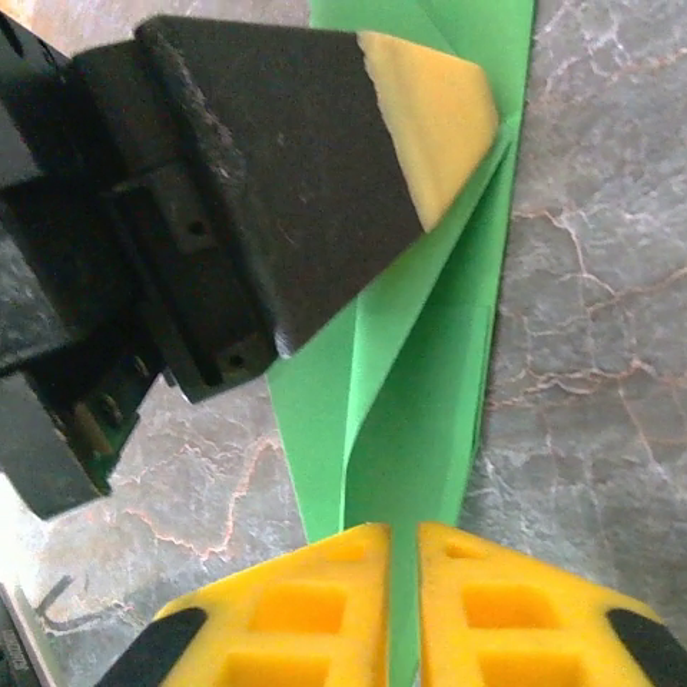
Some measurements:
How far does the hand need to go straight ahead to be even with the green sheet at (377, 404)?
The green sheet at (377, 404) is 51 millimetres ahead.
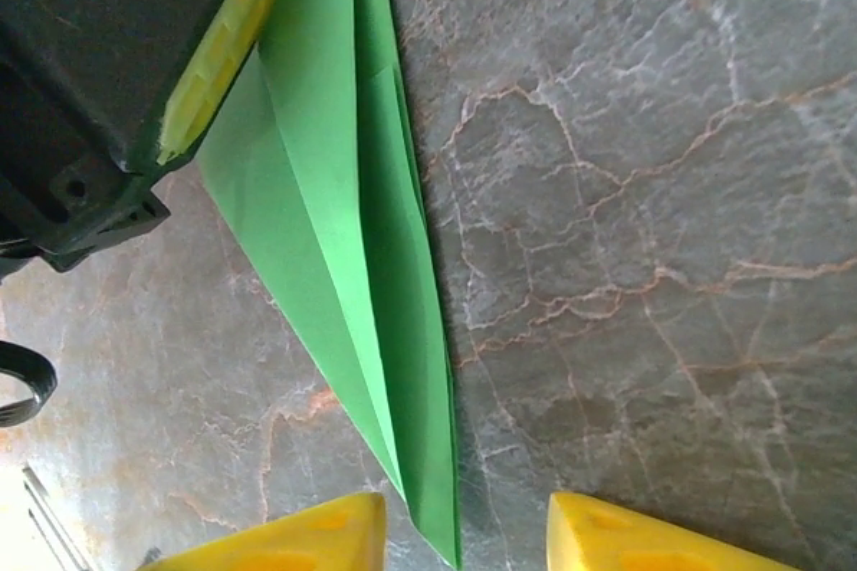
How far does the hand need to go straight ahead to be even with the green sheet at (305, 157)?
The green sheet at (305, 157) is 58 millimetres ahead.
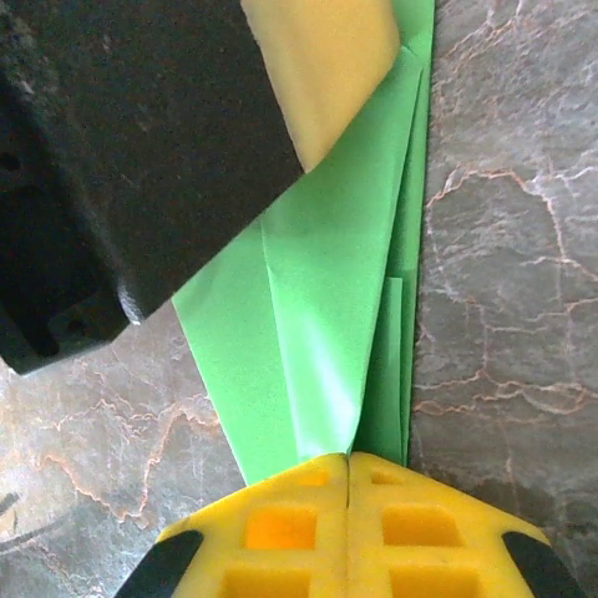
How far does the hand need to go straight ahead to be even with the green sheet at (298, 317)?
The green sheet at (298, 317) is 24 millimetres ahead.
